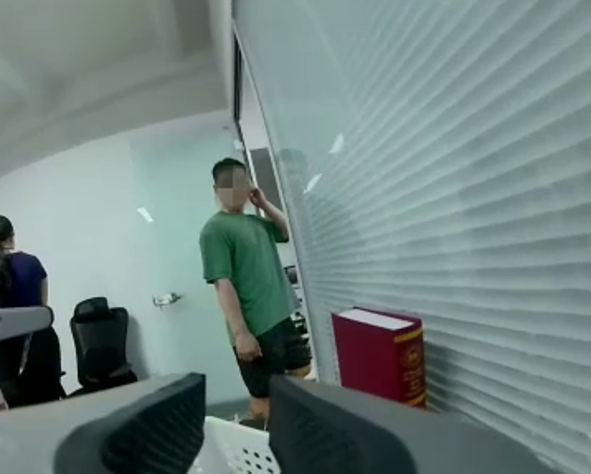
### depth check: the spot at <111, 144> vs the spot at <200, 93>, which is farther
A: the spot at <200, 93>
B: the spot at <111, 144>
A

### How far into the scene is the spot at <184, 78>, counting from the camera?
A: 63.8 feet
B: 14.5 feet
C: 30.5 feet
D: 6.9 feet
D

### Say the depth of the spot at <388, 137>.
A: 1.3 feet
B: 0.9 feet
A

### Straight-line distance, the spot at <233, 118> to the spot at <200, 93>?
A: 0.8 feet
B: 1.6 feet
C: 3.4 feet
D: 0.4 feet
B

